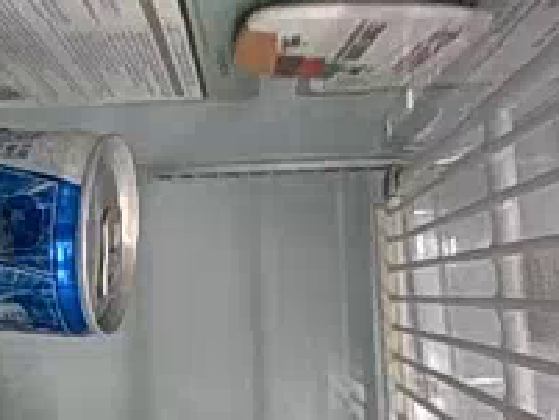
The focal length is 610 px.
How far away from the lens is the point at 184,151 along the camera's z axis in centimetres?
32.0

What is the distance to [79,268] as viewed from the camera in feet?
0.42

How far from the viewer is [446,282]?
27.8 cm

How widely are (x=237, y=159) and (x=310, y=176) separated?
65 mm

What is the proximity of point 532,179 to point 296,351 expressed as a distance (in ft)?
0.75

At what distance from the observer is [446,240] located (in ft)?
0.93

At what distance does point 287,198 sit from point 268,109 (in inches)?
5.57

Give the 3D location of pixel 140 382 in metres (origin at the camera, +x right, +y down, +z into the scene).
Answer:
(-0.090, 0.112, 0.380)

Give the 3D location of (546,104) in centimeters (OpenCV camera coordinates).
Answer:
(7.1, -2.9, 18.0)

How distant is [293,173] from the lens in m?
0.38

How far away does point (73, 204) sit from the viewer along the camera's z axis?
0.415 feet

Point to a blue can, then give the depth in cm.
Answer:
[23,232], 12.3 cm

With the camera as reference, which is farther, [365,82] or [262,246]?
[262,246]

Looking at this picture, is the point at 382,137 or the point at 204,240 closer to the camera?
the point at 382,137

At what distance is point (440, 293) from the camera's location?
28.6cm

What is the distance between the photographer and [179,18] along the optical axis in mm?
169

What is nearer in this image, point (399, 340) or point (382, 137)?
point (382, 137)

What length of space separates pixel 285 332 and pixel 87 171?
274mm
